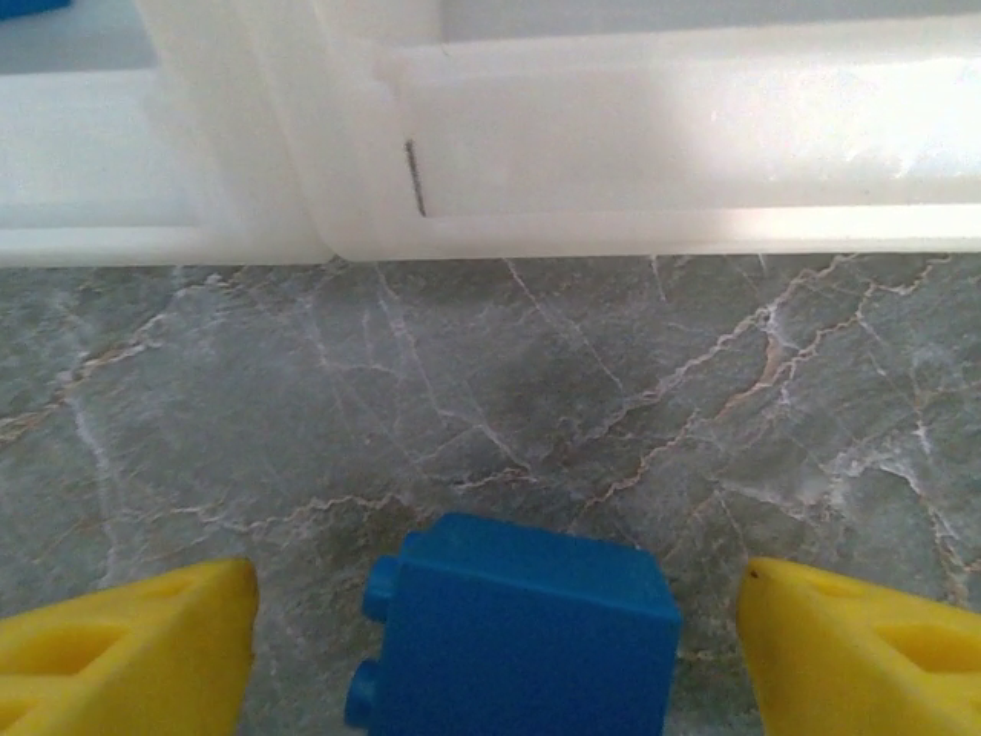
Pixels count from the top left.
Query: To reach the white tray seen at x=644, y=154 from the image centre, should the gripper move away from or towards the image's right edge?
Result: towards
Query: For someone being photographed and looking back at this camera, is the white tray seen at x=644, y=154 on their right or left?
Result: left
